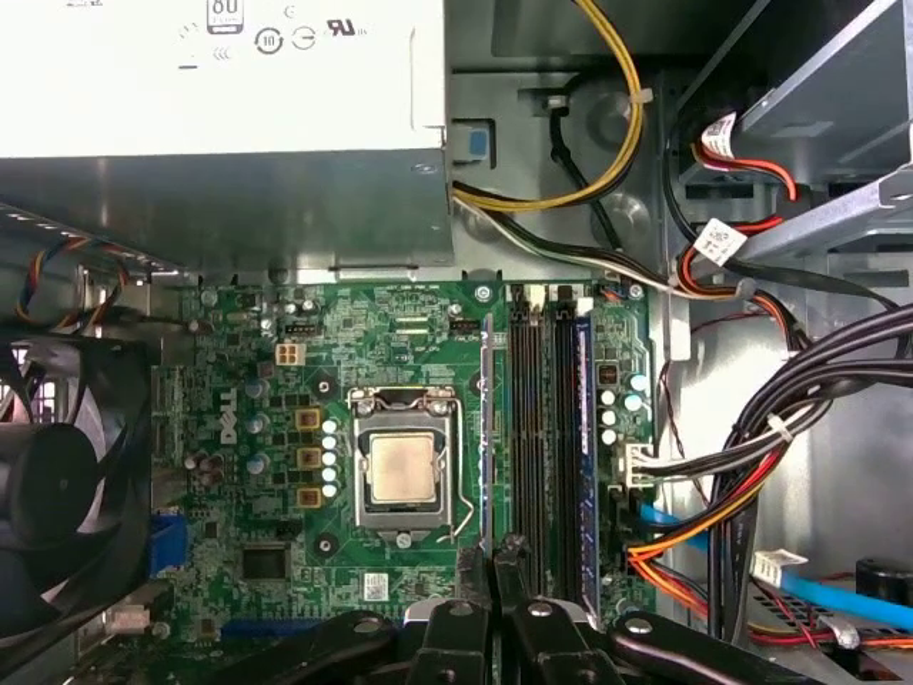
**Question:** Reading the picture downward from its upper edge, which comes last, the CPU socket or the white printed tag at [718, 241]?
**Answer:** the CPU socket

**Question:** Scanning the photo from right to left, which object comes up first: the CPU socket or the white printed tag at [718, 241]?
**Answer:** the white printed tag

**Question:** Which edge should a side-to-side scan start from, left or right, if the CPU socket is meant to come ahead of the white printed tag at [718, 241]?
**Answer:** left

